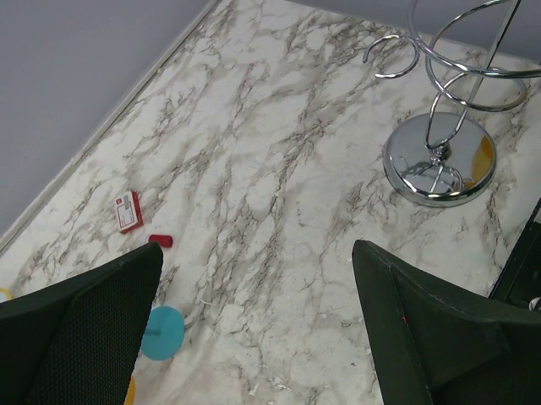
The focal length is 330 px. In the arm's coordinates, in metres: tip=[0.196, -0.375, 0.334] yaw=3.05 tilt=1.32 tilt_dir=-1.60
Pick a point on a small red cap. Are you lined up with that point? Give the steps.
Small red cap: pixel (164, 238)
Where the gripper would land if lowered straight down: (327, 321)
Gap right in the picture ≈ -0.244 m
Gap up in the picture ≈ 0.132 m
Picture right, in the arm's axes = (cos(yaw), sin(yaw)) = (cos(3.05), sin(3.05)) = (-0.996, 0.091)
Picture up, in the arm's axes = (-sin(yaw), cos(yaw)) = (-0.091, -0.996)
Move = gap right × picture right + gap up × picture up = -0.244 × (-0.996, 0.091) + 0.132 × (-0.091, -0.996) = (0.231, -0.154) m
Target = tip + move = (0.196, -0.375) + (0.231, -0.154) = (0.427, -0.529) m
Length of the move = √(0.231² + (-0.154)²) = 0.278 m
Lined up (within 0.02 m)? 0.278 ≥ 0.02, so no
